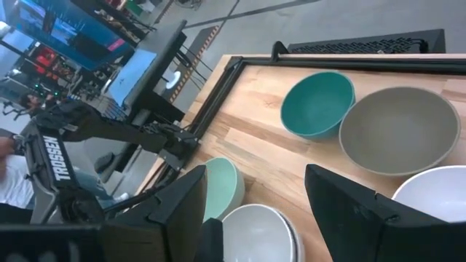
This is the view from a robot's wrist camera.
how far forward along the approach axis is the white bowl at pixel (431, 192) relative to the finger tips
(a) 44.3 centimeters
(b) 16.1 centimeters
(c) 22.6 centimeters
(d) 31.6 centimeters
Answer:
b
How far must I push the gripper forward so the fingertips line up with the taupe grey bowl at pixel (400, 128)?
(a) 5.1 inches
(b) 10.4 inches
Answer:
b
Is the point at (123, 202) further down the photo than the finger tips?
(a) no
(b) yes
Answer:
b
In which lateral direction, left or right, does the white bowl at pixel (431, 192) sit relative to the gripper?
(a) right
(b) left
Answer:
a
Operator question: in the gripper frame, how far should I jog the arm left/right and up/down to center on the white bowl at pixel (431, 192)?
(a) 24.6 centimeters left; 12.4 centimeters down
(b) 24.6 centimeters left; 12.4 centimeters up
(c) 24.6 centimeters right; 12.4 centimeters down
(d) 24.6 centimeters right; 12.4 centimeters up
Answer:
c
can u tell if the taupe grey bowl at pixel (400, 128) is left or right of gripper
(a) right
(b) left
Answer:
a
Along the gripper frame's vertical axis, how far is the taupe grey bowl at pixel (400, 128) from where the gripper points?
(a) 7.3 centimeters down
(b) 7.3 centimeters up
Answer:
a
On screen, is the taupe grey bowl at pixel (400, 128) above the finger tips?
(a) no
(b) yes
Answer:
b
